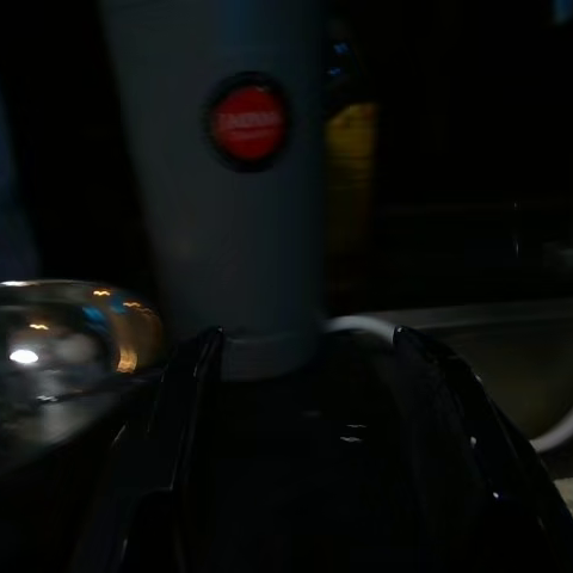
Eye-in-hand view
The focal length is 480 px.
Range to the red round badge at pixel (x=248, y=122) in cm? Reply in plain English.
It's 24.3cm away.
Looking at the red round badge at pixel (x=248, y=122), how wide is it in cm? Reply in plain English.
roughly 4.1cm
